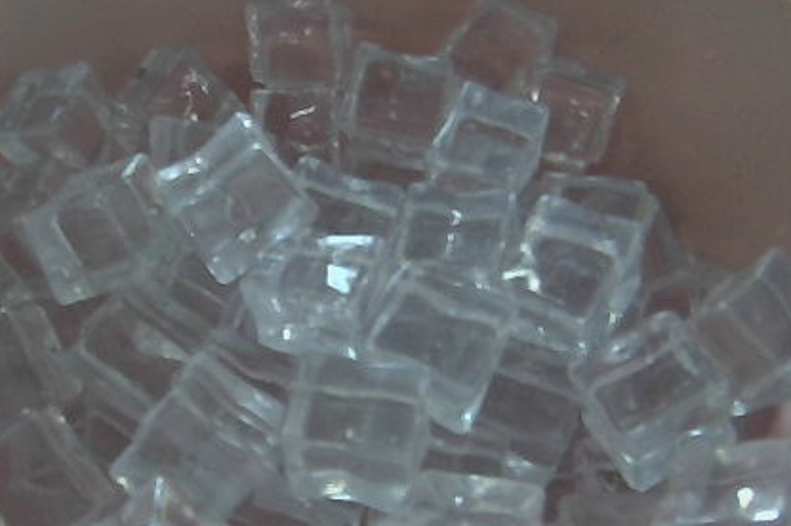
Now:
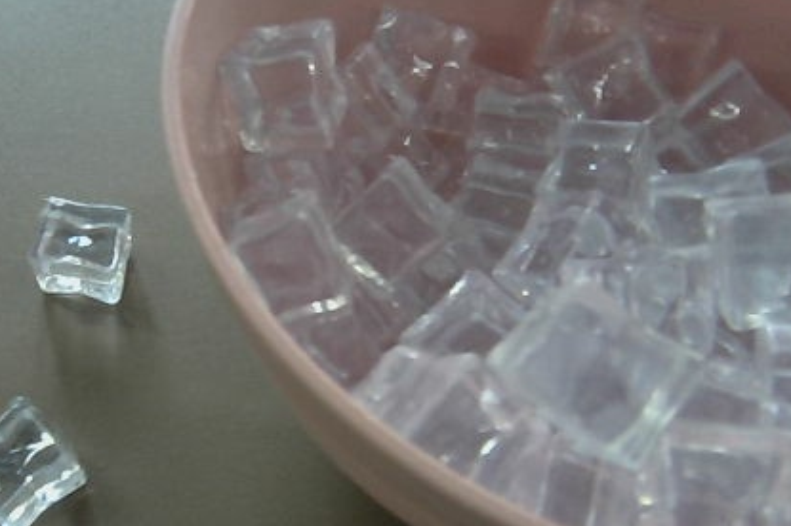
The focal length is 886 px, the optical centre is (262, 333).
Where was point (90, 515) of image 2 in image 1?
out of view
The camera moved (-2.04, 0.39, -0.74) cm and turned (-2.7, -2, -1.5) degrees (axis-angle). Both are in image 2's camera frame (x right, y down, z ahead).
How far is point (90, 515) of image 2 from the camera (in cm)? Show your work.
Same point in image 1: out of view, so can't triangulate
Estimated depth ≈ 22.0 cm
